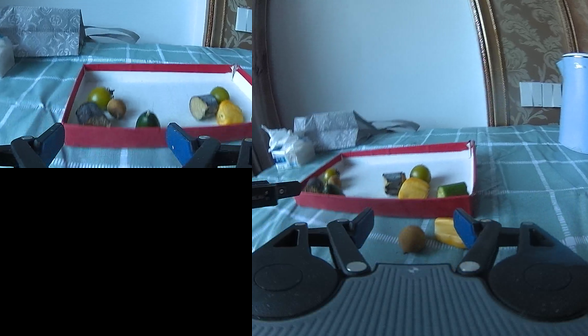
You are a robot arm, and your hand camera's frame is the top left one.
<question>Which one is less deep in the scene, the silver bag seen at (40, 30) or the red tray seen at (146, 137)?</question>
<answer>red tray</answer>
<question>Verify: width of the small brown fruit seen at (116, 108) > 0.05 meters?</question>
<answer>nope</answer>
